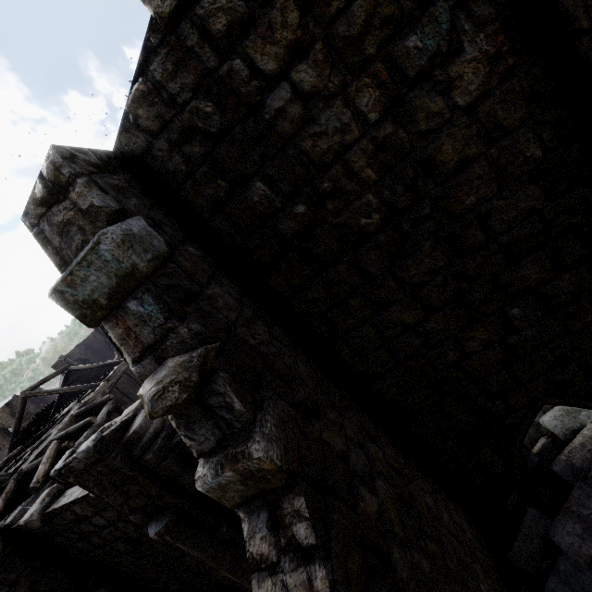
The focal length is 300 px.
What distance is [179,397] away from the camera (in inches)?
91.7

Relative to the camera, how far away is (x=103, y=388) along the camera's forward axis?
22.1m

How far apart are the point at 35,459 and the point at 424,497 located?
1903 centimetres

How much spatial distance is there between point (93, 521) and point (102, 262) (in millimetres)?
7705

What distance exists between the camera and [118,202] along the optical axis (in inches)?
111

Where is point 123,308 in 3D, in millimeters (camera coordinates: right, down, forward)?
(-1516, 110, 2602)

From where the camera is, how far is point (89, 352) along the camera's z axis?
123 feet

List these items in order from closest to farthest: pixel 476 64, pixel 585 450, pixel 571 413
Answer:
pixel 476 64 < pixel 585 450 < pixel 571 413

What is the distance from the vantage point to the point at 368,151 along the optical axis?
10.4 feet

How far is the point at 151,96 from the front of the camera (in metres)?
3.04

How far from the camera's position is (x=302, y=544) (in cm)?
224

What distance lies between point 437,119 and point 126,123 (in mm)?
3257

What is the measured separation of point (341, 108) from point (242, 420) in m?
3.13

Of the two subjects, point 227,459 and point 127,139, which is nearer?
point 227,459

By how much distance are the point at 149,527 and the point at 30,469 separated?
13.3 metres

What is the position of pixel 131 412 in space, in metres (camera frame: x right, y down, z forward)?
(-3.33, 2.35, 6.00)

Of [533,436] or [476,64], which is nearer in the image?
[476,64]

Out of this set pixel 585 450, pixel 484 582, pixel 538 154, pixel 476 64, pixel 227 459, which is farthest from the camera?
pixel 585 450

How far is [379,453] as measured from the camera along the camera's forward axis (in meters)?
4.02

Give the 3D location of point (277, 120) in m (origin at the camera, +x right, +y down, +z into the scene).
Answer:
(-0.19, -1.83, 3.09)

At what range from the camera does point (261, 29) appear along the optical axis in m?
2.77

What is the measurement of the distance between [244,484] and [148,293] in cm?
178

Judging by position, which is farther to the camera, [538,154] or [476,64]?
[538,154]
